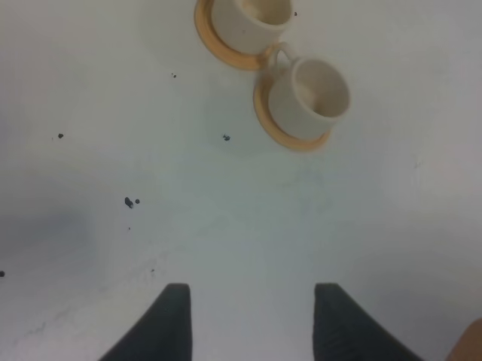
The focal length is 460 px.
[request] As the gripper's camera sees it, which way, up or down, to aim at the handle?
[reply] up
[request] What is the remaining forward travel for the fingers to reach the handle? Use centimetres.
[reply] about 27.2 centimeters
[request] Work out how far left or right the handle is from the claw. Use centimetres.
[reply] 2.7 centimeters to the right
